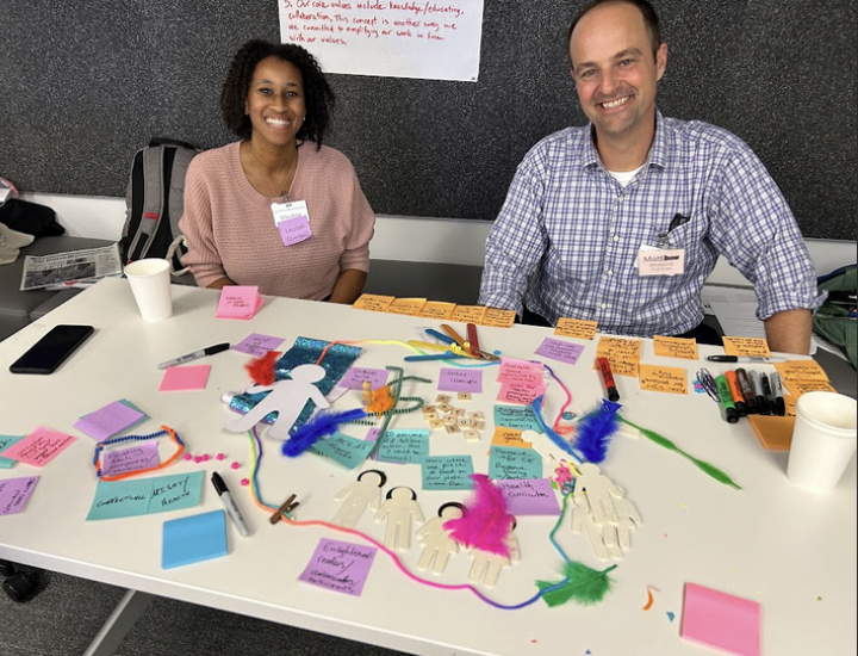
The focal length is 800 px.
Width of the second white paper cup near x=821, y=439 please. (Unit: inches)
2.9
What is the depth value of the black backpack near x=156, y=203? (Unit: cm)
215.7
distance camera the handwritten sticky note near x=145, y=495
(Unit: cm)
94.6
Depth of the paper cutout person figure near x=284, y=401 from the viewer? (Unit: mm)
1102
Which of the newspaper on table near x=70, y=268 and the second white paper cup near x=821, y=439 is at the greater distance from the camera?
newspaper on table
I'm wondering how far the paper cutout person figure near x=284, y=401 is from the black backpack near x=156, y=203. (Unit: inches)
49.6
